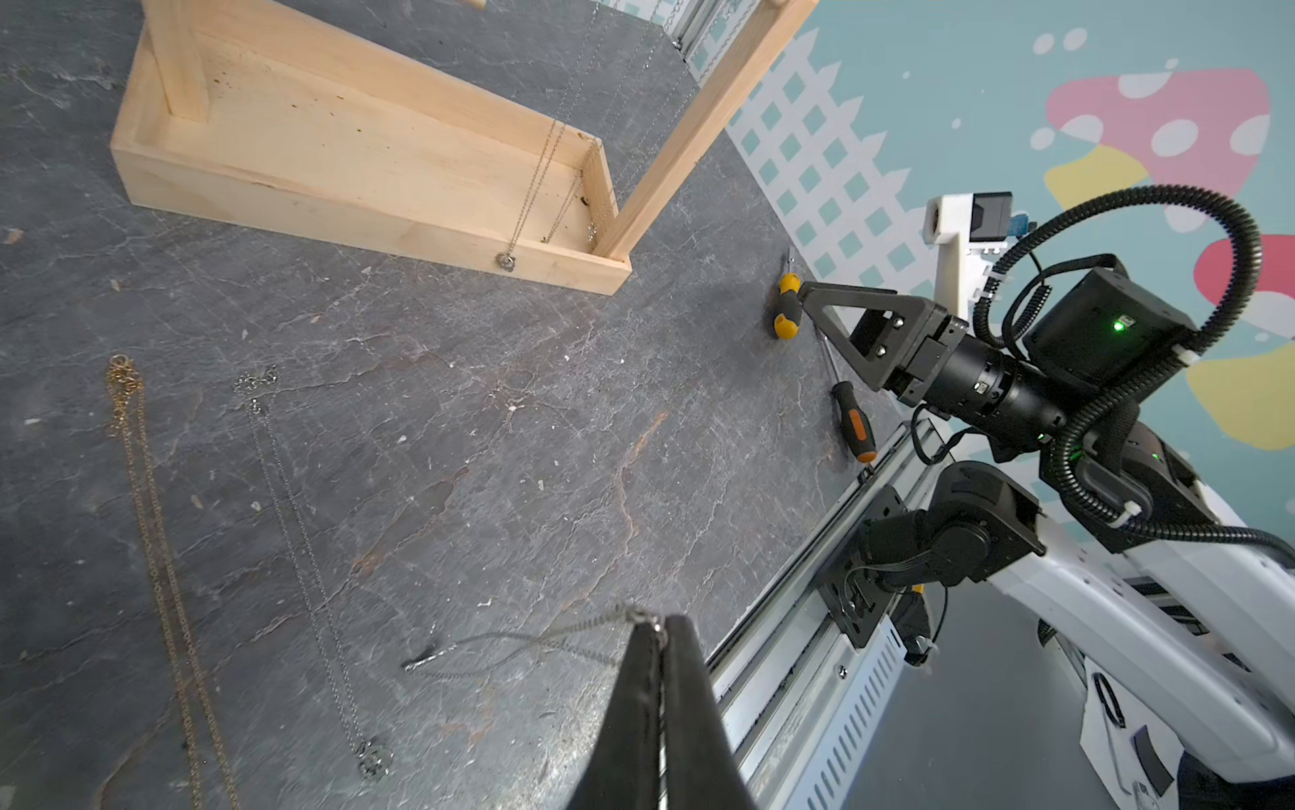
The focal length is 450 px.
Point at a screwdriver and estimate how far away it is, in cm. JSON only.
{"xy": [856, 428], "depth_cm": 52.6}
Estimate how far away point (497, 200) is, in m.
0.39
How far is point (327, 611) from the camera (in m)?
0.22
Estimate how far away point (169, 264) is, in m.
0.24
